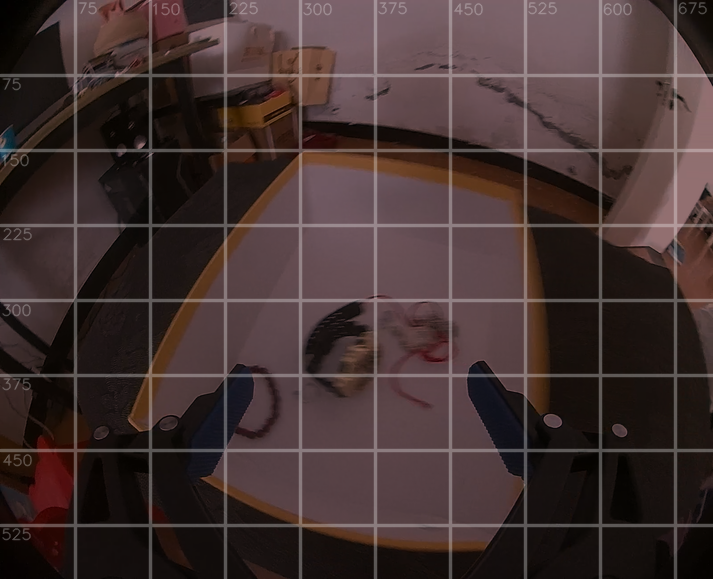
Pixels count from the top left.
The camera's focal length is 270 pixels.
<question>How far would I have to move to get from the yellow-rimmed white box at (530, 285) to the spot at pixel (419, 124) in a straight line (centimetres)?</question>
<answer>148.2</answer>
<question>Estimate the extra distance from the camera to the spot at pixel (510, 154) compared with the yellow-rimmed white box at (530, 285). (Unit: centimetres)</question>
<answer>107.9</answer>
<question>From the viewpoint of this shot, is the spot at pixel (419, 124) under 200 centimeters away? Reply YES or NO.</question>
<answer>YES</answer>
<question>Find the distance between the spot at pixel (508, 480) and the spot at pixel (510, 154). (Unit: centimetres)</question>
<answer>162.1</answer>
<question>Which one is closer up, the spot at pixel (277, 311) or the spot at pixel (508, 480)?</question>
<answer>spot at pixel (508, 480)</answer>
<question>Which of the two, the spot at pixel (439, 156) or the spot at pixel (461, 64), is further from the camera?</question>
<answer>spot at pixel (439, 156)</answer>
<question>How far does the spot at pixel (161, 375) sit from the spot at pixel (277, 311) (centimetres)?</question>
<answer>14.9</answer>
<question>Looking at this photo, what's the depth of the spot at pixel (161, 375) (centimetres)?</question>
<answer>14.6</answer>
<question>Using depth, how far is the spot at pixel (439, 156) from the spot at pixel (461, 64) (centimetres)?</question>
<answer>56.9</answer>
